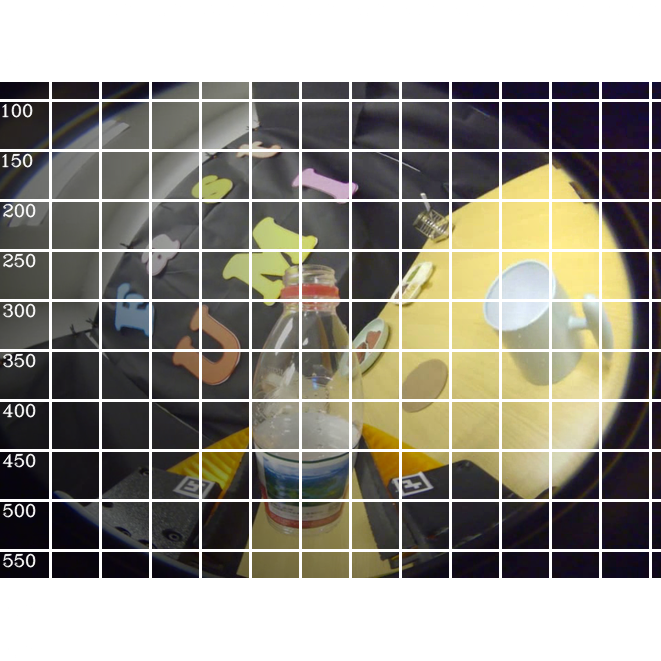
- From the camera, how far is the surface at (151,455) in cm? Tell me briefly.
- Roughly 51.0 centimetres from the viewpoint.
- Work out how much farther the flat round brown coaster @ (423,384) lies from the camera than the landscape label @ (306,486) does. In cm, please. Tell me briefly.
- Around 23.5 centimetres deeper.
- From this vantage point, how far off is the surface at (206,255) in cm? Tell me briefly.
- Depth: 84.1 centimetres.
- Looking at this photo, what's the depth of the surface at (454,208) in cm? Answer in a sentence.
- It's roughly 82.8 centimetres from the lens.
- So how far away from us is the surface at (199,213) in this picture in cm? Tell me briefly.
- Depth: 83.8 centimetres.
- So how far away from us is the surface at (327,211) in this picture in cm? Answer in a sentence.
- The camera is 82.0 centimetres from the surface at (327,211).
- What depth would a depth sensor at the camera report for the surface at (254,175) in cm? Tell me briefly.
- Maybe 82.8 centimetres.
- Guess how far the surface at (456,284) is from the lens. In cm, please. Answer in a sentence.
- It's about 42.2 centimetres away.
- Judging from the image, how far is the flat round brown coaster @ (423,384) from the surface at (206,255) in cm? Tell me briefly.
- About 98.5 centimetres.
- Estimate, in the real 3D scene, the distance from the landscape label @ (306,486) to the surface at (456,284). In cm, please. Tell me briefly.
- approx 48.3 centimetres
